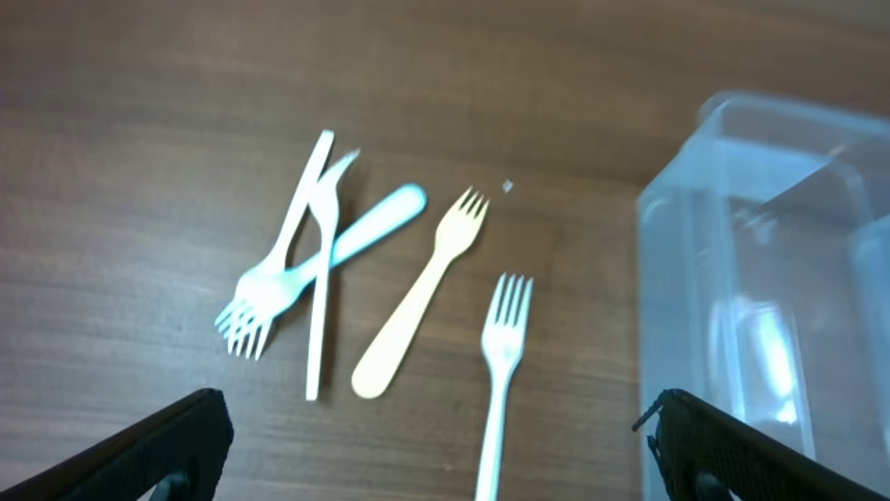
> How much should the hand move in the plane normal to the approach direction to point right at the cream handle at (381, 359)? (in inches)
1.6 inches left and 4.4 inches down
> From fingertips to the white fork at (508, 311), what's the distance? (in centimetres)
21.2 centimetres
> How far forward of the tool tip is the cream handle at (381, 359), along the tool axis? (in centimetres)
15.1 centimetres
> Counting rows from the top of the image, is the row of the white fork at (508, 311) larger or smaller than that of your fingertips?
smaller
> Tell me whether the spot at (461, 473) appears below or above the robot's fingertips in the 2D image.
below
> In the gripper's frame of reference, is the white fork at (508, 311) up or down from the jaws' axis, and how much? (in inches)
3.8 inches down
